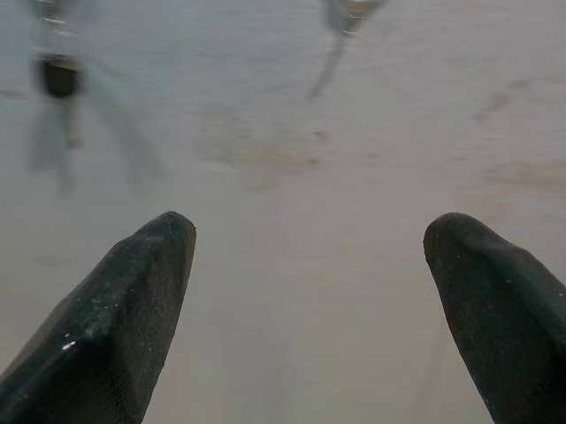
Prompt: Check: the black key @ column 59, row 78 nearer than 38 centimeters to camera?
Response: yes

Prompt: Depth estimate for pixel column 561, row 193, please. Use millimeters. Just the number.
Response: 334

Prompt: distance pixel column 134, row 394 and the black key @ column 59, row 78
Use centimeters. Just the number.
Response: 30

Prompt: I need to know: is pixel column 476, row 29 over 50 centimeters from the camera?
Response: no

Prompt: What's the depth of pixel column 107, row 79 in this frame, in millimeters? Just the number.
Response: 305

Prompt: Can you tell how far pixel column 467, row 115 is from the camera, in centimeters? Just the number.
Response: 31

